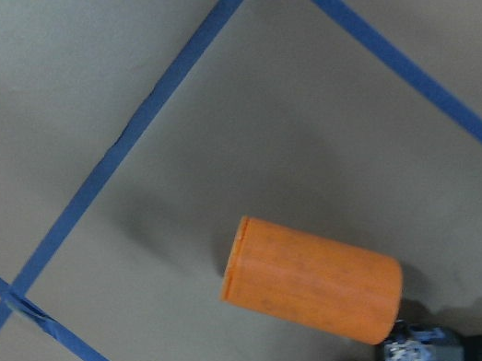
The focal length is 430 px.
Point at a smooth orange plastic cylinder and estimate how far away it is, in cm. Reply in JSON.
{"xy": [332, 286], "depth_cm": 19.7}
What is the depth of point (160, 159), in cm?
23.4
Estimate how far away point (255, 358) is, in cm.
24.8
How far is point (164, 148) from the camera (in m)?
0.233
